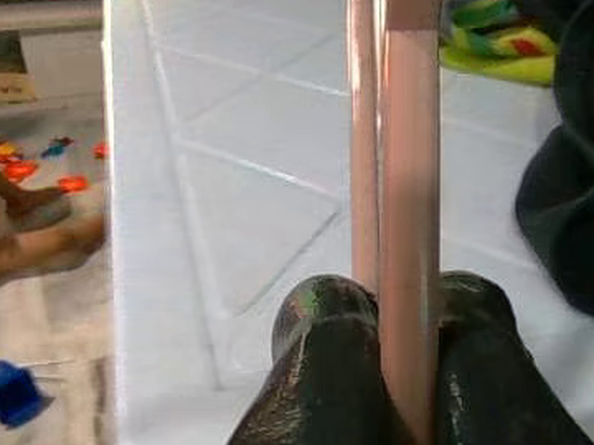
The spot at (70, 401) closer than the spot at (193, 33)? Return a boolean.
False

Checking: how far is the spot at (398, 350) from my camera right now?
Around 6.8 cm.

Compare the depth of the spot at (225, 145) and the spot at (304, 74). Which is farther?
The spot at (304, 74).

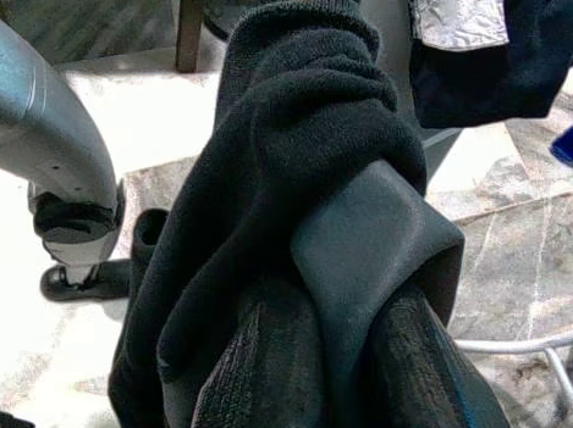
The spot at (262, 94) closer than the spot at (38, 61)? Return a boolean.
True

Checking: how far is the spot at (15, 153) from my camera right now?
Around 35.7 cm.

Compare the depth of the spot at (461, 217) and the spot at (40, 143). Which is farther?
The spot at (461, 217).

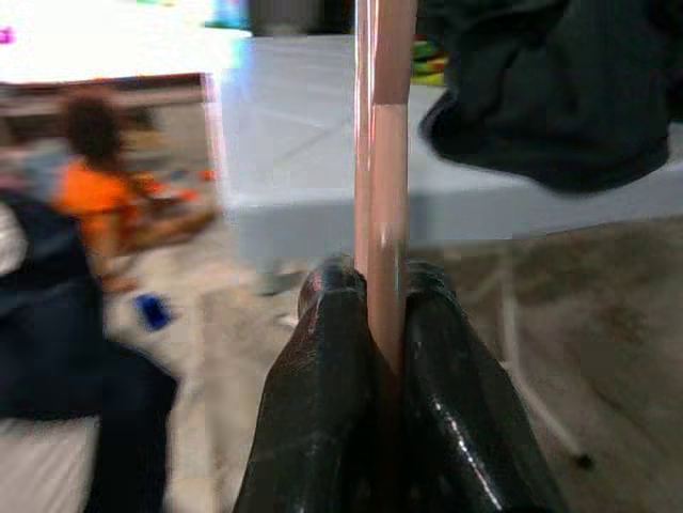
The spot at (333, 215) closer than the spot at (557, 84)? Return a boolean.
True

Checking: how far is the spot at (141, 455) from my camera right now?
Around 34.7 cm.

Compare the depth of the spot at (225, 419) and the spot at (332, 112). Which is farther?
The spot at (225, 419).

